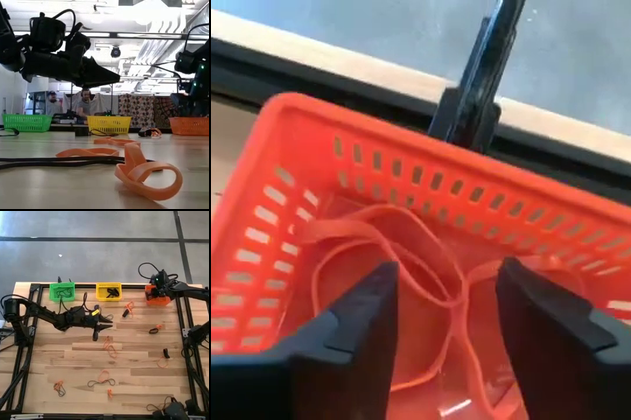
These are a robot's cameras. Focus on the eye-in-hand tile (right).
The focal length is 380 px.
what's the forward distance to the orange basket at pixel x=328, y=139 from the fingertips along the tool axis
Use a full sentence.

The orange basket at pixel x=328, y=139 lies ahead of the gripper tips, along the gripper axis, by 0.024 m.

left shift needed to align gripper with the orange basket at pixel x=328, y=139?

yep

